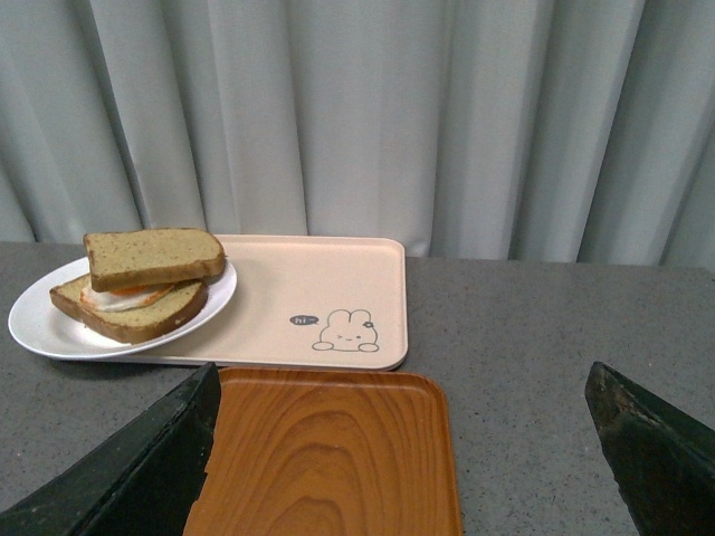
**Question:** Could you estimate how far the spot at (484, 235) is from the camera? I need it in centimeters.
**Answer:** About 62.6cm.

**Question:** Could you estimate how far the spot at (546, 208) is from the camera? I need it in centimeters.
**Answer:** About 61.2cm.

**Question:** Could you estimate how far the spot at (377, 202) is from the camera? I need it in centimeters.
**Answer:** About 61.4cm.

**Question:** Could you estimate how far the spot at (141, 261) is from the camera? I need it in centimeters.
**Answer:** About 48.0cm.

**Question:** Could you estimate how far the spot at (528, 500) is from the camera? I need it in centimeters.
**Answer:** About 32.2cm.

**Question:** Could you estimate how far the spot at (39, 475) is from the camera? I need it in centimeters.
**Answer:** About 34.5cm.

